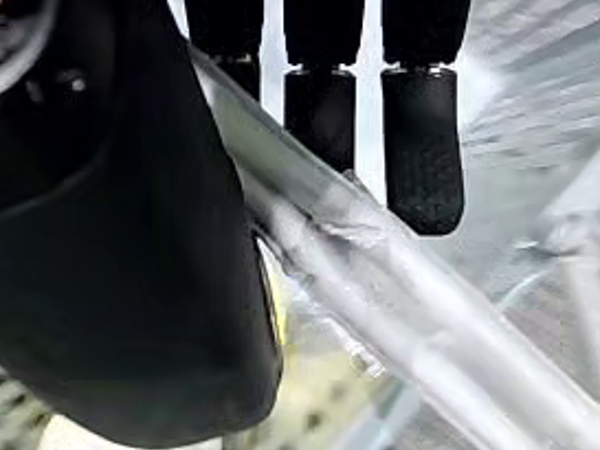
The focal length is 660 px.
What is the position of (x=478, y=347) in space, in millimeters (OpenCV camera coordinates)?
(28, 19, 108)

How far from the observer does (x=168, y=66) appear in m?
0.065

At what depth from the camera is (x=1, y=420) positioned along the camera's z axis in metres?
0.317

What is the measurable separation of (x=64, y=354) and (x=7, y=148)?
0.029 m

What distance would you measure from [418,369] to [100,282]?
0.189ft

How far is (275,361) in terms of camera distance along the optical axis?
101 millimetres

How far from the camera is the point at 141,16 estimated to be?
0.061 m

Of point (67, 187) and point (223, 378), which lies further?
point (223, 378)

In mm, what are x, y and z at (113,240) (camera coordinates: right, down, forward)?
(-18, 1, 65)

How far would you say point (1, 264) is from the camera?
0.205 ft

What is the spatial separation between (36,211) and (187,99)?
19 millimetres

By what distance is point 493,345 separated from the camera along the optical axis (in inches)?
4.27

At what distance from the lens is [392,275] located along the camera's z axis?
9.9cm

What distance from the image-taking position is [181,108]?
0.067m

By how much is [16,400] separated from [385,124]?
10.92 inches

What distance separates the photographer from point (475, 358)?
108mm

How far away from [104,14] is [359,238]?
51mm

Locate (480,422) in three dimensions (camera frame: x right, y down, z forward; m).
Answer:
(0.030, 0.032, 0.115)

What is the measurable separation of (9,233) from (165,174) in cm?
1.6
